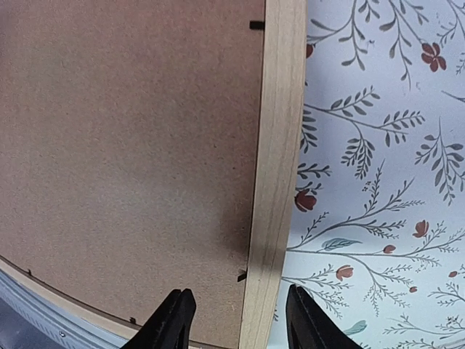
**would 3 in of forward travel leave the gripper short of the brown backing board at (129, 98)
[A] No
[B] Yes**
A

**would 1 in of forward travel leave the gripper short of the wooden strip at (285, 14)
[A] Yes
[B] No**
A

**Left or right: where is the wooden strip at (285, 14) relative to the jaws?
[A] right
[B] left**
A

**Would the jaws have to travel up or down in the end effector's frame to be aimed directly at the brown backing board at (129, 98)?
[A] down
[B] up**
B

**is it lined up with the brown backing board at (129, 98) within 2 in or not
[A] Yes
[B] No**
B

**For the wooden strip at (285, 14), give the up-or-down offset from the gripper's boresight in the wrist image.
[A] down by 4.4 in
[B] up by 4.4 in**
B

